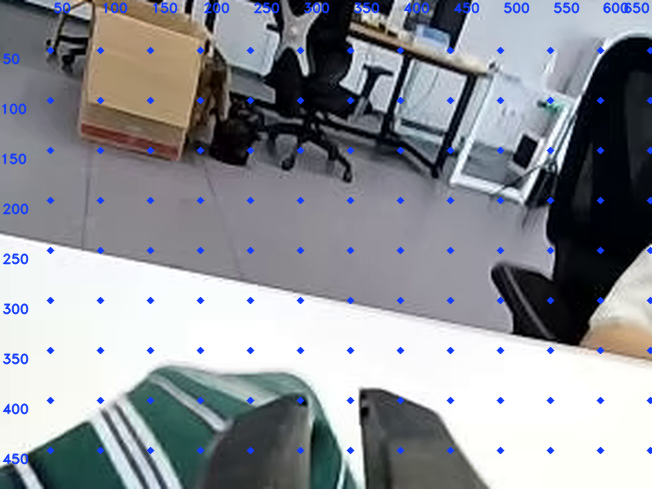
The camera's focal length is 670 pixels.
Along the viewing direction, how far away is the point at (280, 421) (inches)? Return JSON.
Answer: {"result_in": 3.3}
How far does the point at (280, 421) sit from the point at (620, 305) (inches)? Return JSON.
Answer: {"result_in": 29.2}
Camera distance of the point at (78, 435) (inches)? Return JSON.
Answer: {"result_in": 5.3}
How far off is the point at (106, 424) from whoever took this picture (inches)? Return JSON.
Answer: {"result_in": 5.3}
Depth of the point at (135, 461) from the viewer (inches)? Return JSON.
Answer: {"result_in": 5.2}
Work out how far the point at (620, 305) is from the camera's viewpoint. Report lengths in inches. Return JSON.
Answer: {"result_in": 29.2}
